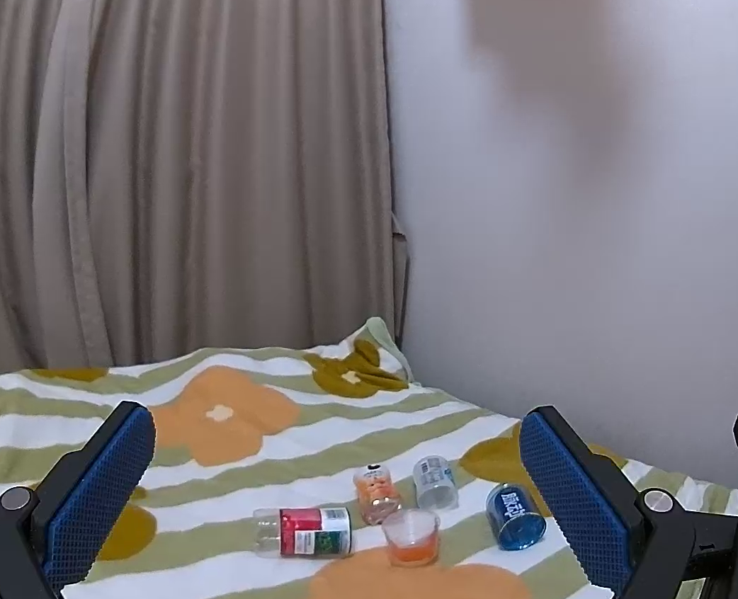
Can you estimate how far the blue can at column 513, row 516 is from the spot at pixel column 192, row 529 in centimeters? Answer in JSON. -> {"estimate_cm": 44.7}
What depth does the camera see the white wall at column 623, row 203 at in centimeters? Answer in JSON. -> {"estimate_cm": 86.1}
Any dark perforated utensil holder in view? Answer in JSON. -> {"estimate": false}
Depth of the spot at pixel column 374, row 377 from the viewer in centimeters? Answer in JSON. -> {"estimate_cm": 108.4}
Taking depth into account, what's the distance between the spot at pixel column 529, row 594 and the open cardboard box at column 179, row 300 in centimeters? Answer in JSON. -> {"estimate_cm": null}
